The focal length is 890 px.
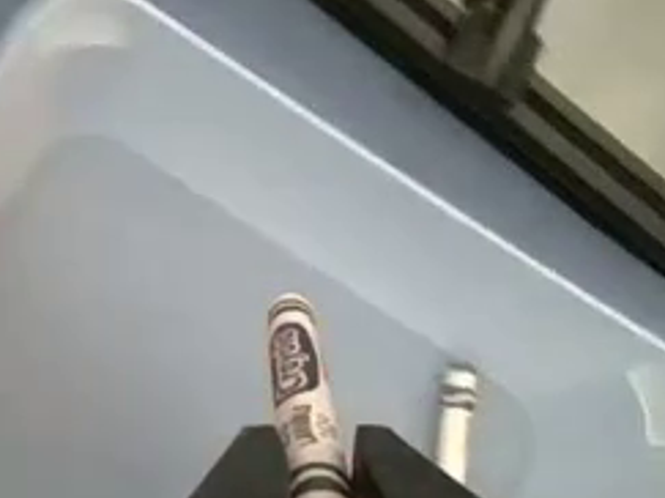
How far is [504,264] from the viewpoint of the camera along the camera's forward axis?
21.6 cm

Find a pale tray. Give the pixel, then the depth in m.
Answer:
(56, 343), 0.232 m

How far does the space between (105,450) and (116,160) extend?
0.081 meters

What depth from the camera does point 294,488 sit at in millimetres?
86

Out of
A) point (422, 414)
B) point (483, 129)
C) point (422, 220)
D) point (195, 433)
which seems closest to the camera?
point (422, 220)

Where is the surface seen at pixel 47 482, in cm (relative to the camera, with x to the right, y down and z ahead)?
(-7.4, 6.1, 22.2)

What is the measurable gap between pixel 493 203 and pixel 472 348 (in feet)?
0.159

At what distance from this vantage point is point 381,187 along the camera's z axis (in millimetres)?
213

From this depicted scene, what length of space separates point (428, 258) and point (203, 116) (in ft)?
0.222

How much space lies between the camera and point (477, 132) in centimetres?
28.6

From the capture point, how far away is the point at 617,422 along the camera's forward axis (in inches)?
9.40

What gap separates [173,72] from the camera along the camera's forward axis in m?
0.214

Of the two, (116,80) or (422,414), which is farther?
(422,414)

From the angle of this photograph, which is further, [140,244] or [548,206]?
[548,206]

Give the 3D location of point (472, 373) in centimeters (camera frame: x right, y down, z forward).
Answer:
(4.0, 3.6, 25.9)

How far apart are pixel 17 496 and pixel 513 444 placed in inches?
5.55

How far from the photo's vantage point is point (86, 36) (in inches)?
8.02

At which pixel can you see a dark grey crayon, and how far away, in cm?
(305, 414), 10.1 cm

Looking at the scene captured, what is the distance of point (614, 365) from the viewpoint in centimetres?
23.1
